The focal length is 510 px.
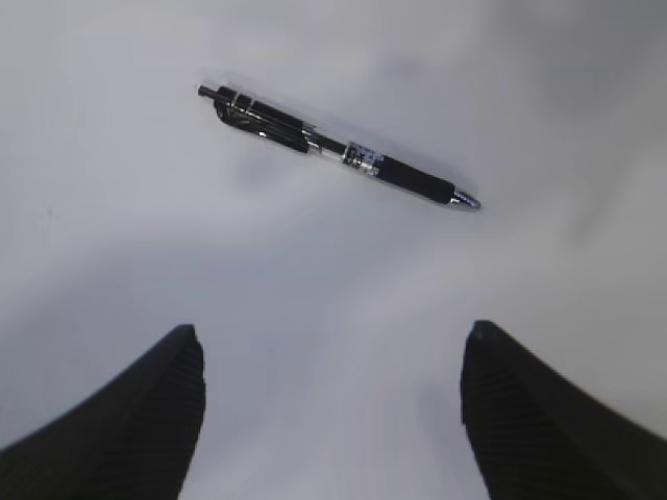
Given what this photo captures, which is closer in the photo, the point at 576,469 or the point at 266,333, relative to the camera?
the point at 576,469

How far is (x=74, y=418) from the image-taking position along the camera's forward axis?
7.8cm

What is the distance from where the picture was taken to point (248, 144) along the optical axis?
0.254m

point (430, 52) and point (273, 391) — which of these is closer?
point (430, 52)

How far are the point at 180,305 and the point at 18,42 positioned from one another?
14.7cm

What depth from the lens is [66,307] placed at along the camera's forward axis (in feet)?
0.870

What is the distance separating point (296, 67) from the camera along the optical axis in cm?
24.8

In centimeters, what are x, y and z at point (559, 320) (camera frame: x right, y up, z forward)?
(11.8, -4.8, 27.2)

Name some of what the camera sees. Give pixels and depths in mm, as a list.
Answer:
- pen [339, 153]: 246 mm

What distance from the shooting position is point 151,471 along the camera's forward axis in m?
0.087

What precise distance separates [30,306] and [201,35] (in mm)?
162

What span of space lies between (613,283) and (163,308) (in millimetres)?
235

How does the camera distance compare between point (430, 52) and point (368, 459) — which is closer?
point (430, 52)

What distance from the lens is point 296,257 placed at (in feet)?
0.864

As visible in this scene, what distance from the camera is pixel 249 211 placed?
0.259 meters

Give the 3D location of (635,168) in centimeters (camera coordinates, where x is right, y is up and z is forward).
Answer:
(15.1, 3.1, 25.9)

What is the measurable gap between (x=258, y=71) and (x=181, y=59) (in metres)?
0.037

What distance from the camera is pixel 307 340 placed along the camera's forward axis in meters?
0.271
